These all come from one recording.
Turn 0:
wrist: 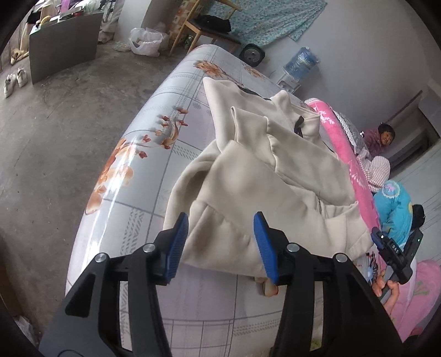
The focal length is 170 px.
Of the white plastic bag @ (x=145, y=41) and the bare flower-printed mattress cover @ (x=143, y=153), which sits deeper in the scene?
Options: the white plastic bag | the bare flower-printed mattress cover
the white plastic bag
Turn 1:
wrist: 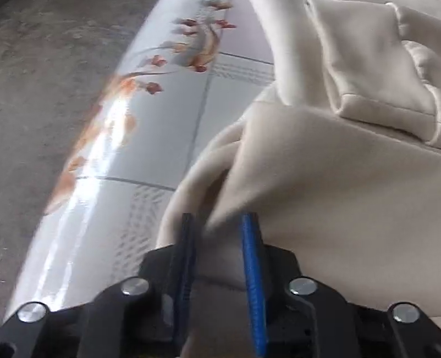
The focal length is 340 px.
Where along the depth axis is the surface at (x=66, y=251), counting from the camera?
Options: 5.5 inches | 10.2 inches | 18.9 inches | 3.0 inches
5.5 inches
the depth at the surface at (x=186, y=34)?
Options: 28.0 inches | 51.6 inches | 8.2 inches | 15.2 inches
8.2 inches
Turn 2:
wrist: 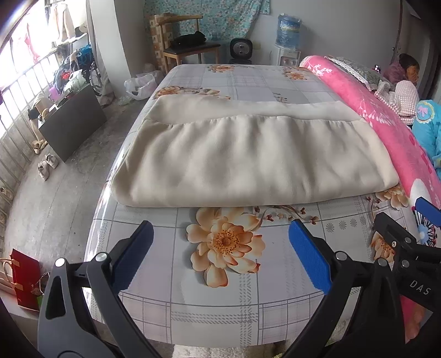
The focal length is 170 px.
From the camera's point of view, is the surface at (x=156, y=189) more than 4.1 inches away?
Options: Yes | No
Yes
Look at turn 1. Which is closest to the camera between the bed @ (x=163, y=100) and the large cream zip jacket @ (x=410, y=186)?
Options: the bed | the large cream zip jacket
the large cream zip jacket
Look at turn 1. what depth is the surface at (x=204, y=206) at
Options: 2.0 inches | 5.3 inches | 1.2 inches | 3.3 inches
5.3 inches
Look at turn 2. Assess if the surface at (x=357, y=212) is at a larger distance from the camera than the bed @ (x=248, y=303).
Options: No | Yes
Yes
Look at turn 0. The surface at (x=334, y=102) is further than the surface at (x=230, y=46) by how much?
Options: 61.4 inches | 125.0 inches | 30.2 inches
30.2 inches
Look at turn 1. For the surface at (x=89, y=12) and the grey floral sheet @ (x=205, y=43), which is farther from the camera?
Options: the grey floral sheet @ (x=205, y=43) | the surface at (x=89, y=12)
the surface at (x=89, y=12)
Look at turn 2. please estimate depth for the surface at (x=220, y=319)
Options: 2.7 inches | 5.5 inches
5.5 inches
